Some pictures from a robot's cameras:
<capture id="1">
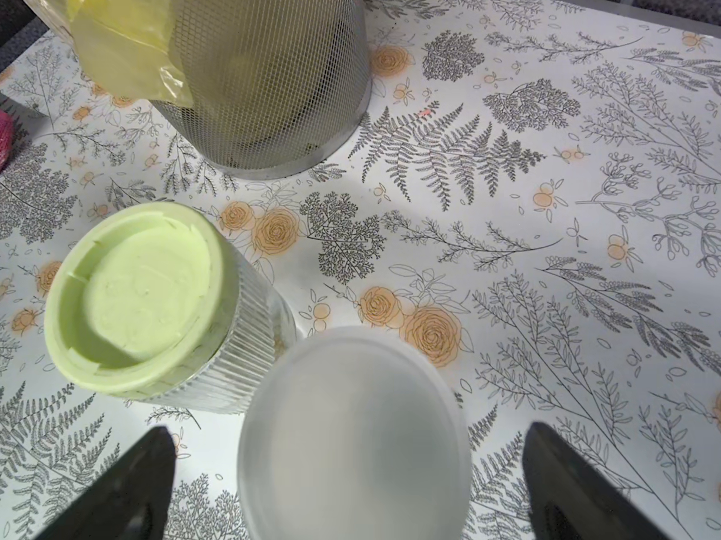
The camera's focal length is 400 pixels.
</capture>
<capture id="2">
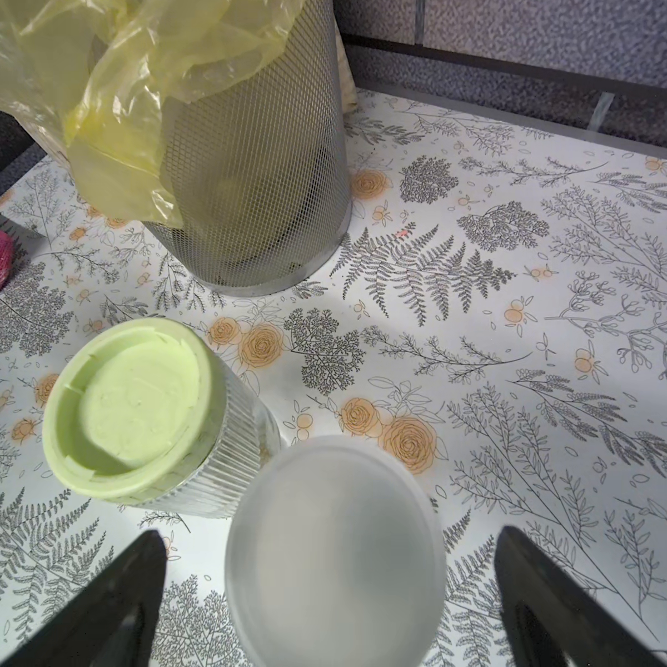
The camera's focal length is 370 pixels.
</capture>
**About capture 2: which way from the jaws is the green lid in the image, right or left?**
left

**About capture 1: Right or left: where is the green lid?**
left

